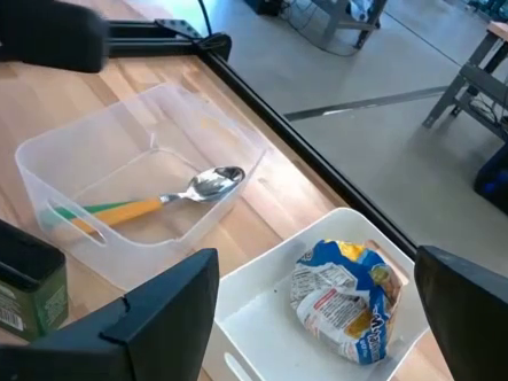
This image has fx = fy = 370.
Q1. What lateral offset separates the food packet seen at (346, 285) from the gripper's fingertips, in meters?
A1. right 0.035 meters

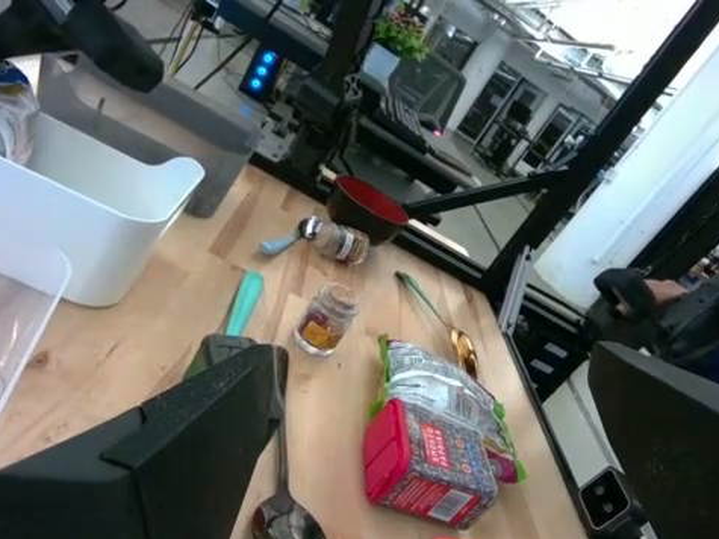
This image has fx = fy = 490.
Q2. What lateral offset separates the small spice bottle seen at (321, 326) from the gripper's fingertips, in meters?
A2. left 0.069 meters

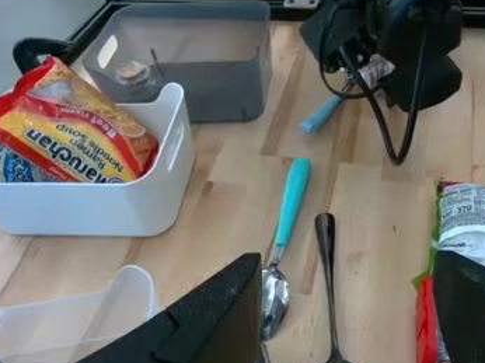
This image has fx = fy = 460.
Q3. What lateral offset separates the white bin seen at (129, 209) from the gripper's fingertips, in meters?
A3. left 0.163 meters

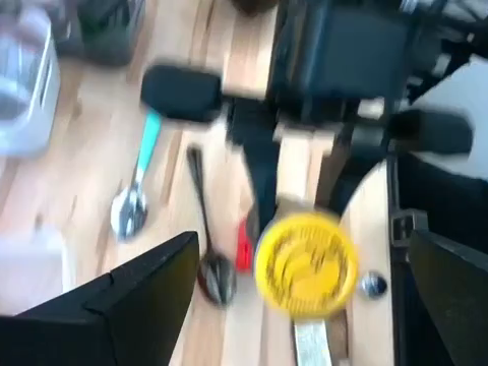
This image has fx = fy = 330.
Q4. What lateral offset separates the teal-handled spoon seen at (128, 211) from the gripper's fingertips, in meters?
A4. left 0.178 meters

